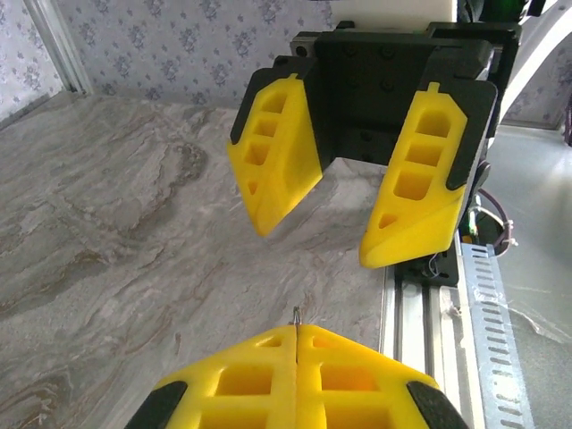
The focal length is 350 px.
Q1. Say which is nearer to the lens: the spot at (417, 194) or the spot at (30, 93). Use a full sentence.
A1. Of the spot at (417, 194) and the spot at (30, 93), the shallower in depth is the spot at (417, 194).

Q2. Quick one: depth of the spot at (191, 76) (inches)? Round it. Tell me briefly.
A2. The camera depth at the spot at (191, 76) is 30 inches.

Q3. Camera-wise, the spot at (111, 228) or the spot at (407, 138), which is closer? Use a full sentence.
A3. Between the spot at (111, 228) and the spot at (407, 138), the one more in the foreground is the spot at (407, 138).

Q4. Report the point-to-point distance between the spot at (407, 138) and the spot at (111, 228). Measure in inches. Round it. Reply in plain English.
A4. Straight-line distance, the spot at (407, 138) to the spot at (111, 228): 17 inches.

